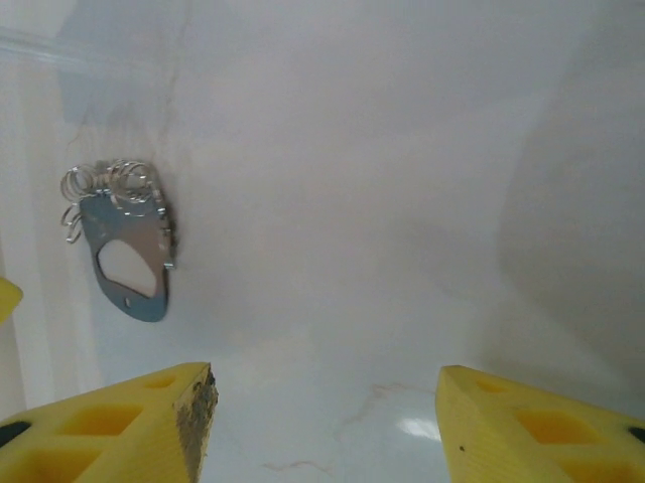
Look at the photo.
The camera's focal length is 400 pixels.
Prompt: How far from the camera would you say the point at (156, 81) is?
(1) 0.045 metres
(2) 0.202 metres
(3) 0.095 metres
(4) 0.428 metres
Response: 2

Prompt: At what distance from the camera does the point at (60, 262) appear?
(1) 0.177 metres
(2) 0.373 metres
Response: 2

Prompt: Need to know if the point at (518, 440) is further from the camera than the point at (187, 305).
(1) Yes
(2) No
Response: 2

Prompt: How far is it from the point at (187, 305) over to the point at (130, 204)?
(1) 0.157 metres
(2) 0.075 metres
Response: 2

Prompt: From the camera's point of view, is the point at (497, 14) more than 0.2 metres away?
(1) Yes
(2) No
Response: 2

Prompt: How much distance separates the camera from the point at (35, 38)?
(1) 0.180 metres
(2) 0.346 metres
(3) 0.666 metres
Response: 2

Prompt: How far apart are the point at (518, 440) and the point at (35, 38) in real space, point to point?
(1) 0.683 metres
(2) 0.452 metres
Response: 2

